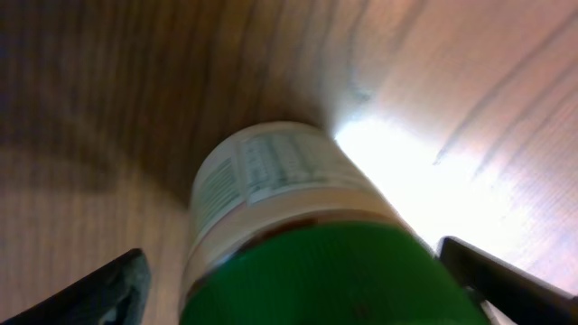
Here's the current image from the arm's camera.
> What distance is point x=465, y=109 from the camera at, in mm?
The depth is 130 millimeters.
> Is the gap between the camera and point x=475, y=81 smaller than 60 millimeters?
nope
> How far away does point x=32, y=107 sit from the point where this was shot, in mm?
The camera is 96 millimeters from point x=32, y=107.
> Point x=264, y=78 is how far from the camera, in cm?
I'd say 11 centimeters.
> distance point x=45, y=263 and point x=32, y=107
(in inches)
3 inches or so.
